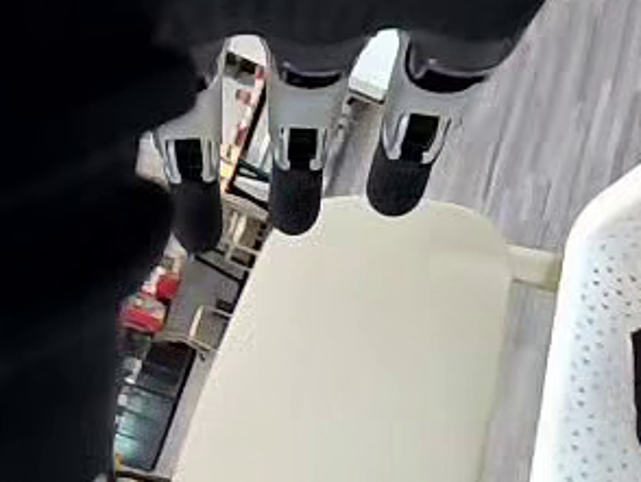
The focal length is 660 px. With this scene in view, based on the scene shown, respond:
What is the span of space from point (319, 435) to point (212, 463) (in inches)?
2.87

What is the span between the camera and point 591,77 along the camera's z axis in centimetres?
150.0

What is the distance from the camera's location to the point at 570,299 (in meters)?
0.423

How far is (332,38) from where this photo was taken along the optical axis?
77mm

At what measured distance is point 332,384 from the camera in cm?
43.8

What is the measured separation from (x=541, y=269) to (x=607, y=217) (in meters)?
0.059

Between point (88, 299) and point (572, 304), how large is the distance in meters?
0.410

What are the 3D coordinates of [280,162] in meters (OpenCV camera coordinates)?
(-0.010, -0.019, 0.163)

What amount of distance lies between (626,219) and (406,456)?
0.201m

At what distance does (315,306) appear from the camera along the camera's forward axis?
0.460 metres

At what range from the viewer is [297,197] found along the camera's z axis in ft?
0.564

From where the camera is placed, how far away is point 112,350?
0.058 meters

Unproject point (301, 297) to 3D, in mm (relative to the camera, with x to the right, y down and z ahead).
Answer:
(-13, 41, 464)

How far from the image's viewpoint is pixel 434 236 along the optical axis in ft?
1.546

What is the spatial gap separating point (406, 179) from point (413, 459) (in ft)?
0.954

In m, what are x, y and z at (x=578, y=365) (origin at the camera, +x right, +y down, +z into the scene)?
(0.154, 0.075, 0.403)

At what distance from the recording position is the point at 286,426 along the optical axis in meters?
0.428

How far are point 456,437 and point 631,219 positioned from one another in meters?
0.173
